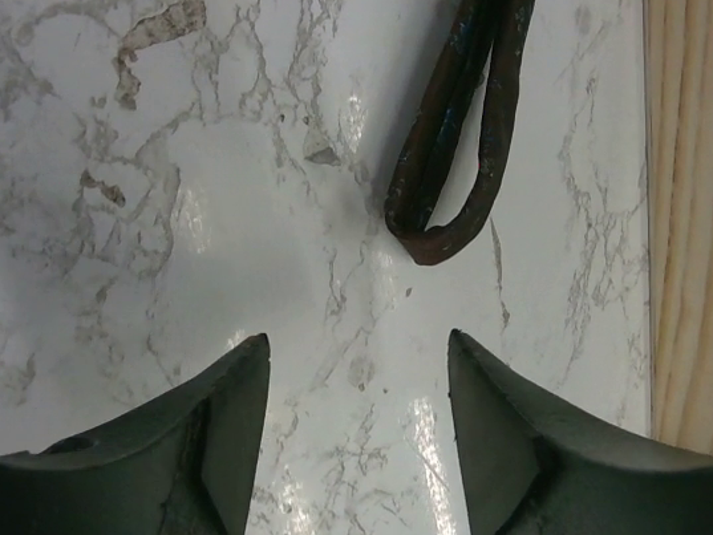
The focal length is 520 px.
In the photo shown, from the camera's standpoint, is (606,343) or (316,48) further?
(606,343)

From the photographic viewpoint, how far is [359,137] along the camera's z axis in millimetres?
188

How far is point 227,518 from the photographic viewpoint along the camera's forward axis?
10.3 centimetres

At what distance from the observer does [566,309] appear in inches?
10.84

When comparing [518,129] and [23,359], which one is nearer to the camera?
[23,359]

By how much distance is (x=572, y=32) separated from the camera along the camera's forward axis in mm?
244

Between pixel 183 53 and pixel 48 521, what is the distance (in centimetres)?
13.4

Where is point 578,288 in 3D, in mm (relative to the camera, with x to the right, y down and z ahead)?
(119, 12, 278)

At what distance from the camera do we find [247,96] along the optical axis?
163mm

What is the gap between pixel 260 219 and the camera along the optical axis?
0.563ft

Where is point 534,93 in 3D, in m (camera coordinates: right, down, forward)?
(0.081, -0.079, 0.236)

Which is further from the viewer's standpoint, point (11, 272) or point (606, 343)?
point (606, 343)

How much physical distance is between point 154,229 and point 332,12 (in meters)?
0.092

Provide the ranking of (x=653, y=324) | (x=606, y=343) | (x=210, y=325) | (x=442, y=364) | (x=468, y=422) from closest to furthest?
(x=468, y=422), (x=210, y=325), (x=442, y=364), (x=606, y=343), (x=653, y=324)

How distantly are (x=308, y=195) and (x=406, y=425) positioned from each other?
109mm

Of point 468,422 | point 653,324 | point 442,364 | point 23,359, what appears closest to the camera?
point 468,422

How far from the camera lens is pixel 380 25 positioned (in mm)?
185

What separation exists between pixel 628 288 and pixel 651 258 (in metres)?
0.026

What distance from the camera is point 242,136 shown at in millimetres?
164

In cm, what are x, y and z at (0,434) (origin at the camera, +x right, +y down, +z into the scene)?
(-9.6, 4.5, 13.9)

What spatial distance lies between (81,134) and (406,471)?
0.593 ft

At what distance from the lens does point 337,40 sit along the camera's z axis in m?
0.177

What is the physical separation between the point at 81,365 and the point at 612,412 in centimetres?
30.3
